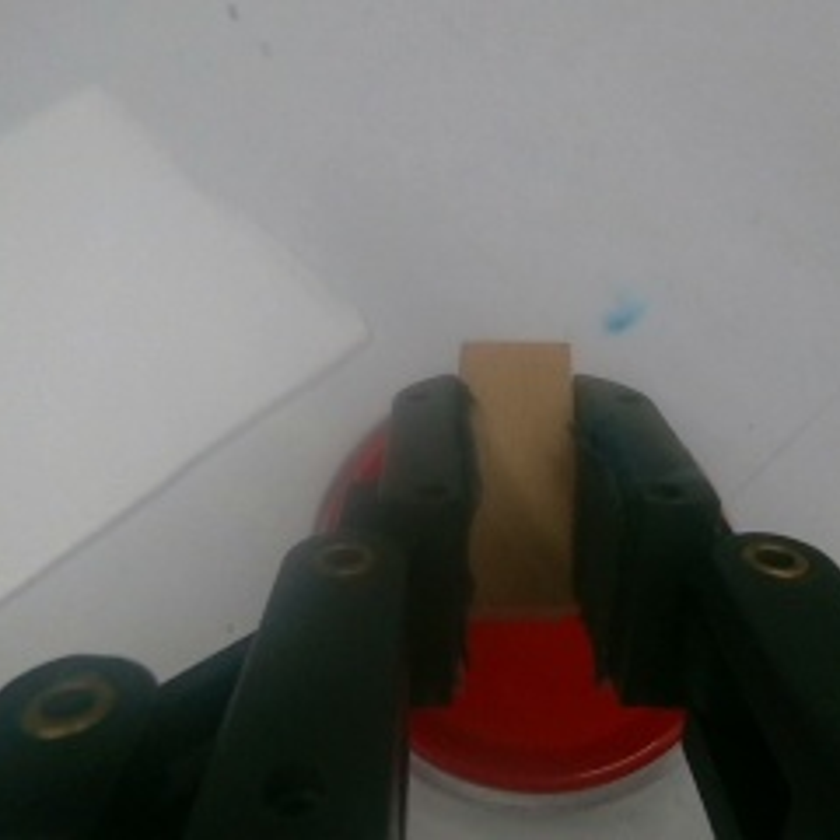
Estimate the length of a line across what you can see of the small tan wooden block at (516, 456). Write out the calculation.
Real size ≈ 3.7 cm
Opposite edges: (515, 344), (519, 617)
Apparent size = sqrt((519 - 515)^2 + (617 - 344)^2) = 273 px
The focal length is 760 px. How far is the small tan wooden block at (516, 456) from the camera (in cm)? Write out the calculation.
Depth = focal length * real size / apparent size = 760 * 3.7 / 273 = 10.3 cm
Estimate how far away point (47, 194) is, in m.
0.186
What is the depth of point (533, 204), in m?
0.192
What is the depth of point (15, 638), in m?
0.140
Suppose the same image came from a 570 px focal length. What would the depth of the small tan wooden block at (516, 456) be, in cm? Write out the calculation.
Depth = focal length * real size / apparent size = 570 * 3.7 / 273 = 7.7 cm
